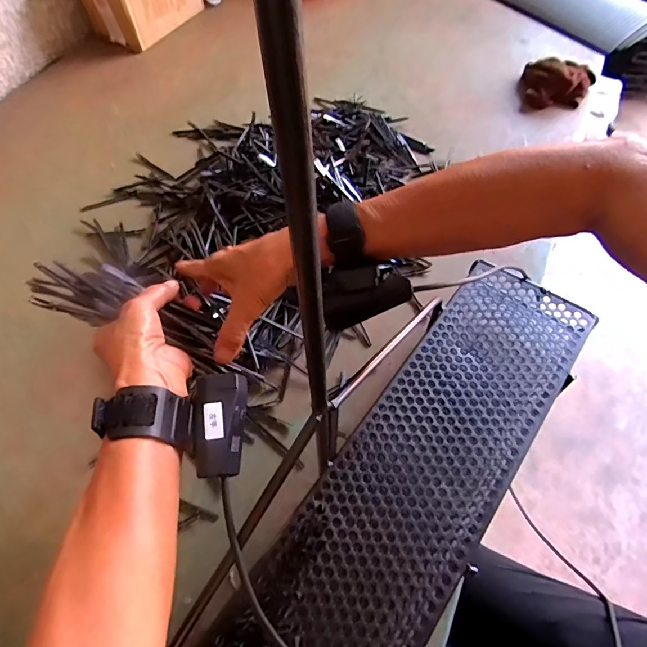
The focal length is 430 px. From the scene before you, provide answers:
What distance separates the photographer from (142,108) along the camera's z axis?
81.7 centimetres

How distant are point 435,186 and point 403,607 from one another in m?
0.327

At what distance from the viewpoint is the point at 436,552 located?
0.364 meters

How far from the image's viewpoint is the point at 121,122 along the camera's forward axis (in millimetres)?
795

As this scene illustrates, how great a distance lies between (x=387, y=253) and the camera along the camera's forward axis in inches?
12.86

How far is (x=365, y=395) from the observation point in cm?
54.5

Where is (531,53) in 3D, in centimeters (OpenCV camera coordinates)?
(40.2, -52.2, 83.3)

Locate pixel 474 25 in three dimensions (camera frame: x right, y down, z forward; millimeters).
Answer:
(309, -611, 883)

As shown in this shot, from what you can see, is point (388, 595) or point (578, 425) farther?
point (578, 425)

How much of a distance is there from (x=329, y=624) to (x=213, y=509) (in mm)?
177

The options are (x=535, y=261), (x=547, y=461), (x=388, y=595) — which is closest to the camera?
(x=388, y=595)

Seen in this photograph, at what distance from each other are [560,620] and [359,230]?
1.453ft

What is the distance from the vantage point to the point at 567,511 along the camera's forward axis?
3.214ft

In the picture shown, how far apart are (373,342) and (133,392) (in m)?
0.331

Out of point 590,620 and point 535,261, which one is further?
point 535,261

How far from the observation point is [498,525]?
0.967 metres

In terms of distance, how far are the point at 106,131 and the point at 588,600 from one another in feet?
3.230

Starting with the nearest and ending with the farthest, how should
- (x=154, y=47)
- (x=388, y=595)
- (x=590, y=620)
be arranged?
(x=388, y=595) < (x=590, y=620) < (x=154, y=47)

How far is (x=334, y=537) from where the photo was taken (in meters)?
0.377

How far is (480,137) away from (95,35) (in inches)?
33.56

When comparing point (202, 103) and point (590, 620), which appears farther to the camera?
point (202, 103)

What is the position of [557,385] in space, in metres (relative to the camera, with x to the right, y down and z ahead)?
(0.234, 0.062, 0.432)

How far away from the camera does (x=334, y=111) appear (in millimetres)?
749
